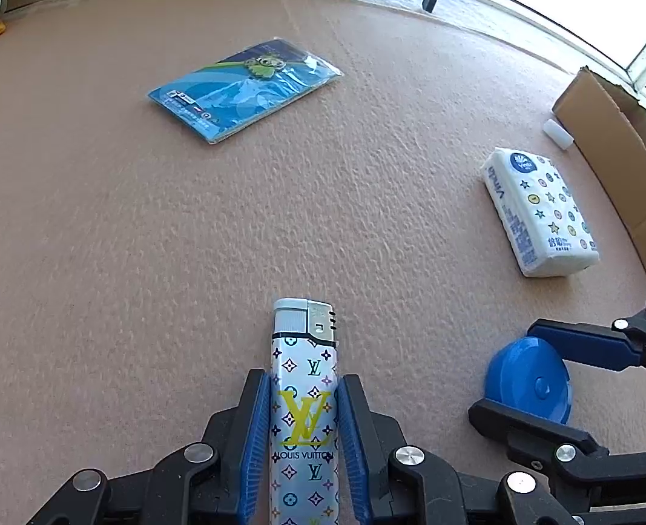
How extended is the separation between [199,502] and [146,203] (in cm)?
12.7

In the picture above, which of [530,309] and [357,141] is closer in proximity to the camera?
[530,309]

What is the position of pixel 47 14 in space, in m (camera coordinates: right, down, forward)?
(-0.254, -0.243, 0.221)

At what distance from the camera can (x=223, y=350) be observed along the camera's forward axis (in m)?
0.129

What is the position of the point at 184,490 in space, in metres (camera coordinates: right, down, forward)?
(-0.028, 0.046, 0.062)

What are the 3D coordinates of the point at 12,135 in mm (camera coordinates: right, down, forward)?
(-176, -77, 150)

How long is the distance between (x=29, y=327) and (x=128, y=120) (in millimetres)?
119

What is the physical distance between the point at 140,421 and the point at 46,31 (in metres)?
0.322

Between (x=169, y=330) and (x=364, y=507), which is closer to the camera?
(x=364, y=507)

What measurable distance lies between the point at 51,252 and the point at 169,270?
0.056 metres

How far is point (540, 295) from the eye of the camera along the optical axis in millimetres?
183

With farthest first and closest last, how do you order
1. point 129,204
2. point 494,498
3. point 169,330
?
point 129,204 → point 169,330 → point 494,498

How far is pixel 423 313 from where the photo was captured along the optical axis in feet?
0.518

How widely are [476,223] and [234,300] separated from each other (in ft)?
0.446

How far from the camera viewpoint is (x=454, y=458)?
0.425 ft

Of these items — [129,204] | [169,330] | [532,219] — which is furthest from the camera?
[532,219]

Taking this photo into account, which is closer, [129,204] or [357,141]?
[129,204]

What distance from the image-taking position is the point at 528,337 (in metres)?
0.151

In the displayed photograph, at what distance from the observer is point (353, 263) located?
161 millimetres

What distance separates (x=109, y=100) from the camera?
0.176m

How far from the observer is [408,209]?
18.5 centimetres

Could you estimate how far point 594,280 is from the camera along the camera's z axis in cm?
20.6

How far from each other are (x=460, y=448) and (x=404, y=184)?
0.434ft
